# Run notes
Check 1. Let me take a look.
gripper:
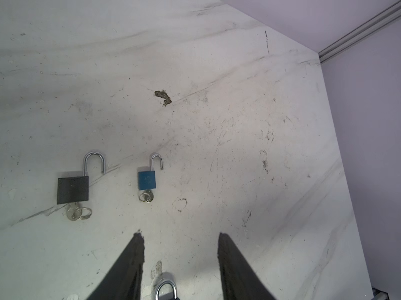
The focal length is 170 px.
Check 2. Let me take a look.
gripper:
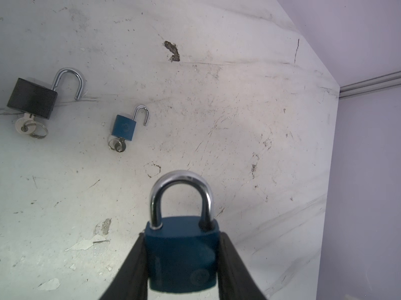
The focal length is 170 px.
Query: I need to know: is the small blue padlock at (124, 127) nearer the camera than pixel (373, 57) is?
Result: Yep
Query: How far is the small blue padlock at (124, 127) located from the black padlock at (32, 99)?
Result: 0.090m
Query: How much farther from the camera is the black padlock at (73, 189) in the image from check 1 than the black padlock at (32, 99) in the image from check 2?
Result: 0.037m
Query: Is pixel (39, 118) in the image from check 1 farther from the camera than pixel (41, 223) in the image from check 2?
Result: Yep
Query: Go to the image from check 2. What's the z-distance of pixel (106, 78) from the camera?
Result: 0.198m
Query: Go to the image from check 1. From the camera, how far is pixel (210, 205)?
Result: 0.293m
